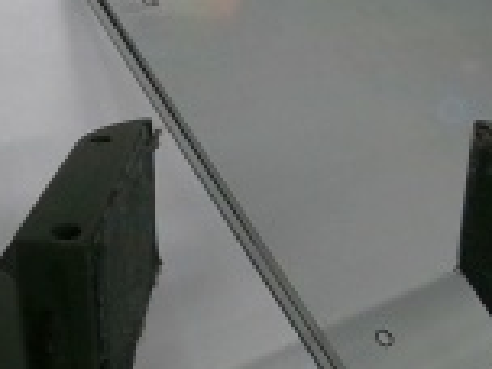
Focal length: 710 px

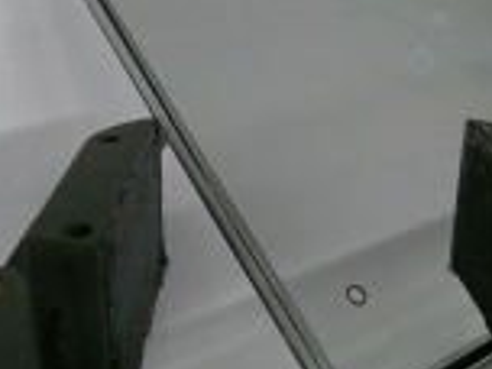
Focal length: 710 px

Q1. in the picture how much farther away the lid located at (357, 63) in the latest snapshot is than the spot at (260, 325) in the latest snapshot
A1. My estimate is 0.032 meters.

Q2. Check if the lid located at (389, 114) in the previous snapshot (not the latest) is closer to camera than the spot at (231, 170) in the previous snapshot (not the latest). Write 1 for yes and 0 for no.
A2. 0

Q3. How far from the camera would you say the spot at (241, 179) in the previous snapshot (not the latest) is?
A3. I'd estimate 0.159 meters.

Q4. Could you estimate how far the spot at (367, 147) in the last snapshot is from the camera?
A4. Around 0.155 meters.

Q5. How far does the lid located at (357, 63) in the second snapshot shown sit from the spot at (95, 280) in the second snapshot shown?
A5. Best guess: 0.113 meters.

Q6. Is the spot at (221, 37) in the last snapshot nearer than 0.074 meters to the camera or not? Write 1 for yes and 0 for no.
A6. 0

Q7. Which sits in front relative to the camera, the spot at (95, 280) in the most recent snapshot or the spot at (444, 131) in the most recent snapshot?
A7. The spot at (95, 280) in the most recent snapshot, I think.

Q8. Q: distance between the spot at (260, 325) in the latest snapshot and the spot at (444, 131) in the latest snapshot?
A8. Estimated: 0.071 meters.

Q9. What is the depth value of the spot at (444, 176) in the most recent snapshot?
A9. That's 0.163 meters.

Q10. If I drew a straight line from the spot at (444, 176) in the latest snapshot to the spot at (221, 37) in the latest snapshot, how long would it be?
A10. Around 0.061 meters, point to point.

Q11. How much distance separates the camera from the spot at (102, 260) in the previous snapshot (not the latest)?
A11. Somewhere near 0.076 meters.

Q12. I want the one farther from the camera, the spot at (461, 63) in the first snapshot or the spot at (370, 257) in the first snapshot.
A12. It's the spot at (461, 63) in the first snapshot.

